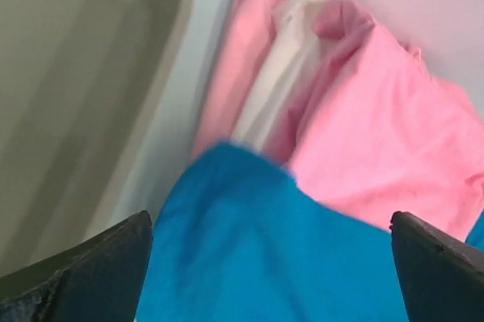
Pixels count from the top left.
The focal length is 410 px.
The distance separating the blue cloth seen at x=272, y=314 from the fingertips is 7.3 inches.
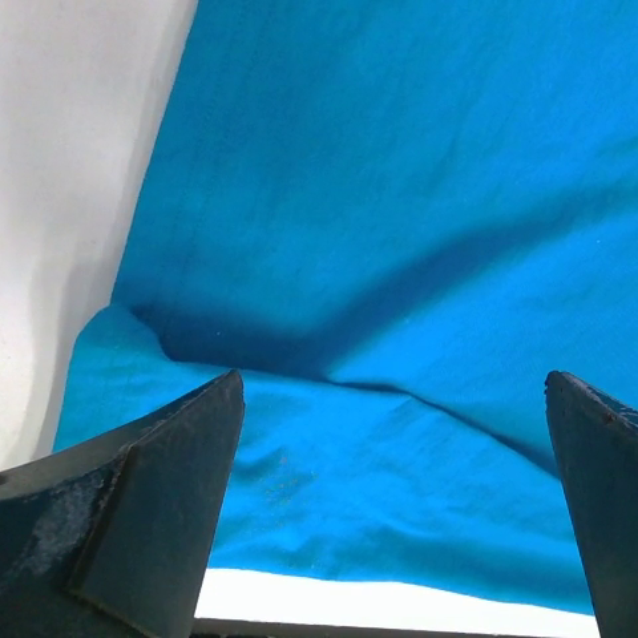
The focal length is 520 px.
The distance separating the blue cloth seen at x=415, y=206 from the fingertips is 2.9 inches.
